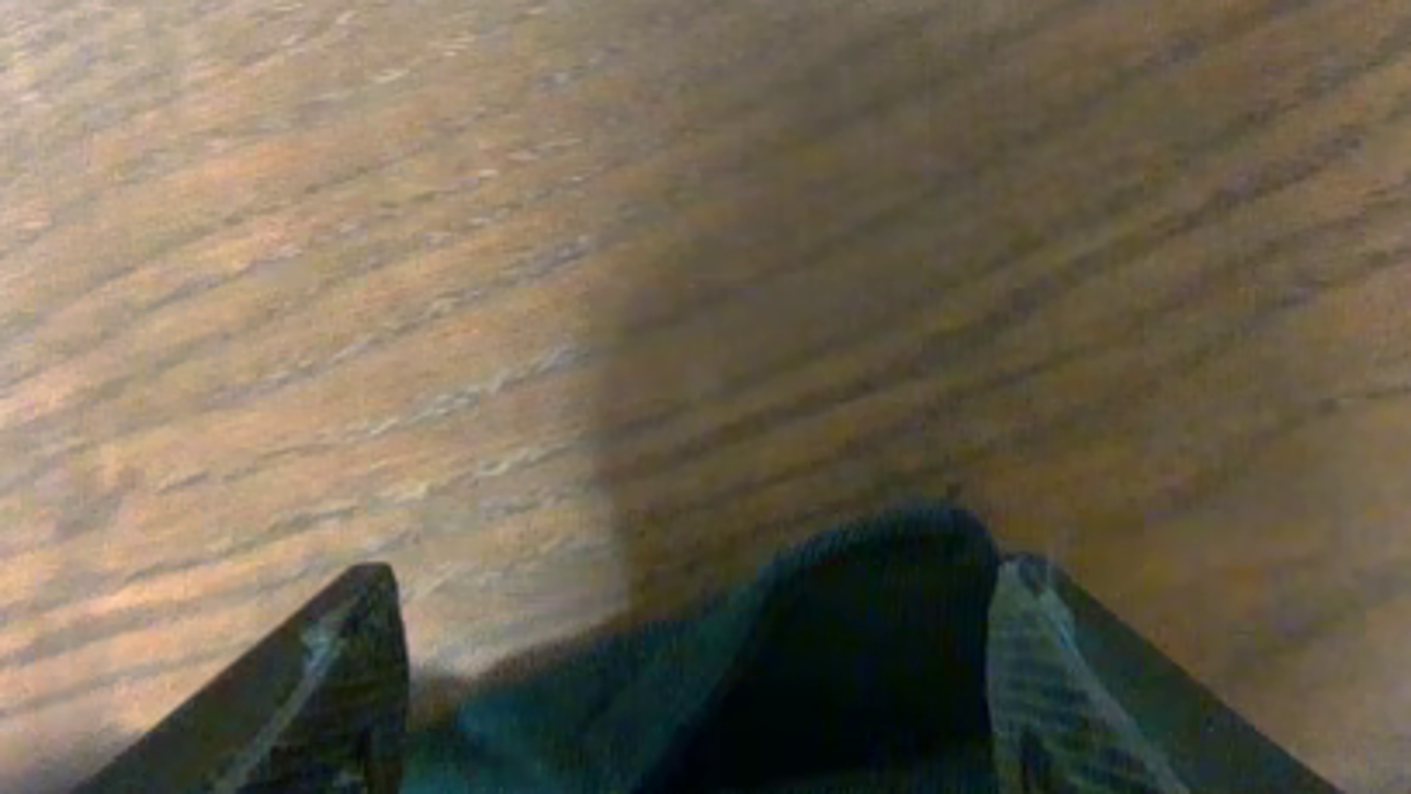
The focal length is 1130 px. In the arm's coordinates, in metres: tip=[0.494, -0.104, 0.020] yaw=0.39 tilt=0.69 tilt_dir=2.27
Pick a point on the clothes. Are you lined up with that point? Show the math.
Clothes: pixel (806, 698)
Where the gripper would land if it went straight down: (749, 621)
Gap right in the image: about 0.005 m
Gap up in the image: about -0.008 m
Image right, in the arm's axes = (cos(yaw), sin(yaw)) = (cos(0.39), sin(0.39)) = (0.925, 0.380)
Image up, in the arm's axes = (-sin(yaw), cos(yaw)) = (-0.380, 0.925)
Move = gap right * image right + gap up * image up = 0.005 * (0.925, 0.380) + (-0.008) * (-0.380, 0.925) = (0.008, -0.006) m
New position = tip + move = (0.494, -0.104) + (0.008, -0.006) = (0.502, -0.110) m
Distance to move = sqrt(0.008^2 + (-0.006)^2) = 0.010 m
Lined up (within 0.02 m)? 0.010 < 0.02, so yes
